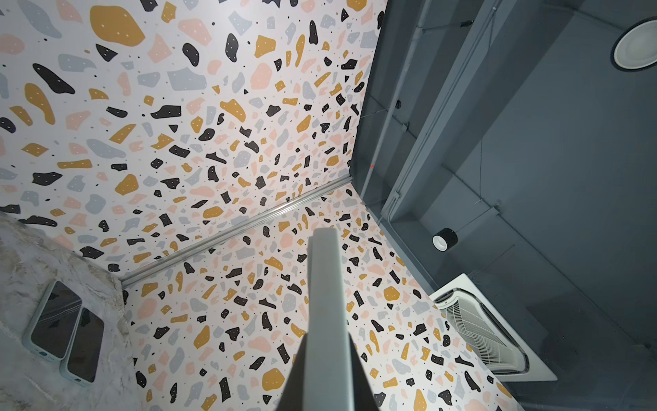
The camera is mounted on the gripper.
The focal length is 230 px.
**Question:** For this image, determine the depth of the surface at column 463, row 66. Report lengths in meters.
**Answer:** The camera is 1.844 m from the surface at column 463, row 66.

**Question:** How much distance separates the camera from the surface at column 129, row 180, in meters?
**Answer:** It's about 0.562 m away.

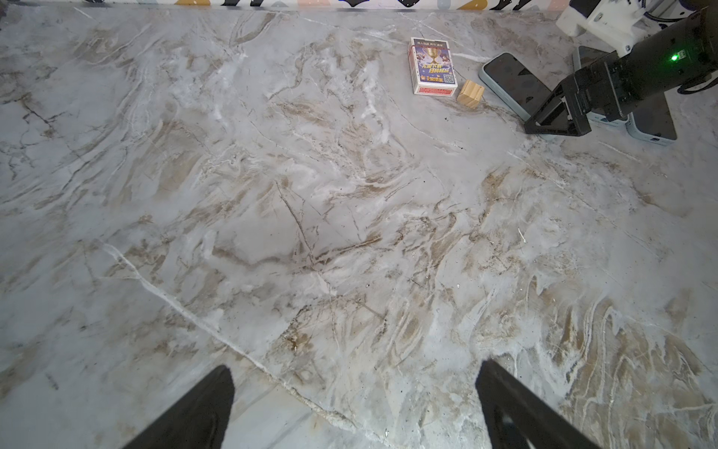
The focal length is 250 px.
**Question:** For this image, determine the depth of the surface at column 439, row 26. Report lengths in meters.
**Answer:** The camera is 0.431 m from the surface at column 439, row 26.

**Question:** How much distance separates the camera from the surface at column 482, row 333, in meters?
**Answer:** It's about 0.270 m away.

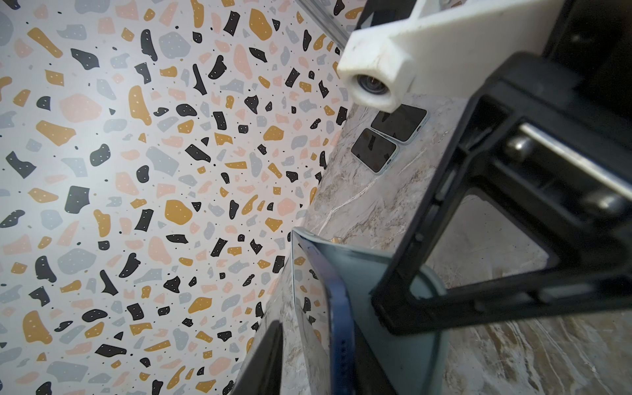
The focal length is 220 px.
**Question:** For this image, determine the depth of the surface at column 193, row 231. Report lengths in meters.
**Answer:** The camera is 0.591 m from the surface at column 193, row 231.

**Question:** How much distance separates the camera from the surface at column 103, row 182, in meters?
**Answer:** It's about 0.492 m away.

